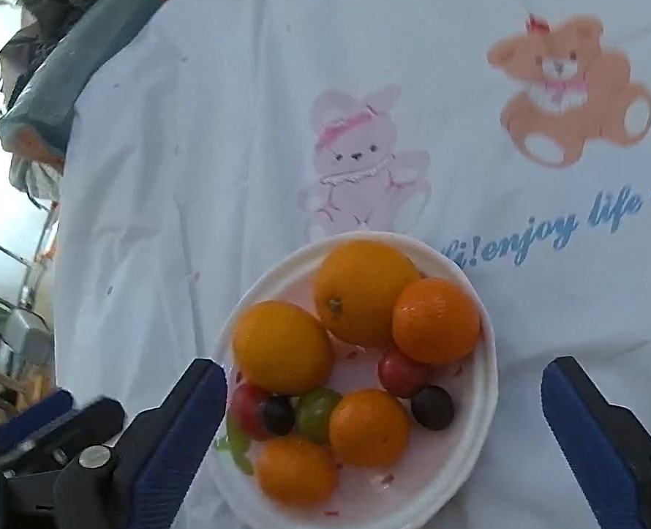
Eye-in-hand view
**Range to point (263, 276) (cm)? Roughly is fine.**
The depth is 32 centimeters.

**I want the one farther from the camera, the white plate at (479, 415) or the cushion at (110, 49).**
Probably the cushion.

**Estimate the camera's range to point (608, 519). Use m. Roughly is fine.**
The depth is 0.06 meters.

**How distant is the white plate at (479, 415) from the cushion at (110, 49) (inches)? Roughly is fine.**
Somewhere around 27 inches.

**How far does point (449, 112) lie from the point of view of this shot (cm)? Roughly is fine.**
I'd say 30 centimeters.

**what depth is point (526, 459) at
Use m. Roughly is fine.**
Around 0.19 meters.

